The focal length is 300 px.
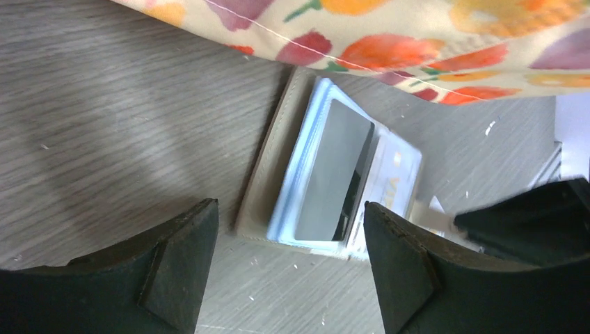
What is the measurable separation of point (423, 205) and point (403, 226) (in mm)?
205

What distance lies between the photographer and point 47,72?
0.358 ft

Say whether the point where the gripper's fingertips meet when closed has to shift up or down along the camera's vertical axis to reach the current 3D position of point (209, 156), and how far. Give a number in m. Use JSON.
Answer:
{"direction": "up", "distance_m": 0.024}

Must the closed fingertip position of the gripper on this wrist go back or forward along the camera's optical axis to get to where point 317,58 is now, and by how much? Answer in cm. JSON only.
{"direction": "back", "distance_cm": 4.4}

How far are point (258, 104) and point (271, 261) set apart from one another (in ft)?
0.309

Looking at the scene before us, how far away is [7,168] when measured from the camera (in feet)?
0.348

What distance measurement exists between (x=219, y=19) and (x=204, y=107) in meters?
0.059

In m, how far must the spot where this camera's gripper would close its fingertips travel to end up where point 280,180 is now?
0.033

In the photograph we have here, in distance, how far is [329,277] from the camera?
21.9 centimetres

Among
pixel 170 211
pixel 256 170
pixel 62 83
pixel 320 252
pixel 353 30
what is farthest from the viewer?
pixel 320 252

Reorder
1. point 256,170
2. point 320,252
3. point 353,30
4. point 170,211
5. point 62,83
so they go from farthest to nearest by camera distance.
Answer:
1. point 320,252
2. point 256,170
3. point 170,211
4. point 62,83
5. point 353,30

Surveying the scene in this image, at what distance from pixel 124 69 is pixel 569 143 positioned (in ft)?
2.462

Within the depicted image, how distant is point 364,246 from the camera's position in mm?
226

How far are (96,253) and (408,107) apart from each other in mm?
241

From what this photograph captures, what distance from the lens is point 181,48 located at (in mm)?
137

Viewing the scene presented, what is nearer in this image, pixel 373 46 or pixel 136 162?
pixel 373 46

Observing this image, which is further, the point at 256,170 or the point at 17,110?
the point at 256,170

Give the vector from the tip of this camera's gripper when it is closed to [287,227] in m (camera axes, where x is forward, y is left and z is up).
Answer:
(0.030, 0.002, -0.017)

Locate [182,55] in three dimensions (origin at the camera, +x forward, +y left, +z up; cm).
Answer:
(13.8, 5.2, 5.2)

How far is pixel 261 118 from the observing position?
0.168 metres

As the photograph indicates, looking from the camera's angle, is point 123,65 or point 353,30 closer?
point 353,30

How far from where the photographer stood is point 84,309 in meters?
0.056

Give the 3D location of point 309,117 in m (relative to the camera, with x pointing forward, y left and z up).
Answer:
(0.179, -0.009, 0.030)

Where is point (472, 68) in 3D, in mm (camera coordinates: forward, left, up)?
(100, -60, 34)

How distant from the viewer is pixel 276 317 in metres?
0.192

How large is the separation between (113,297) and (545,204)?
0.256 meters

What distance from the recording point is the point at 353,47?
9.6 centimetres
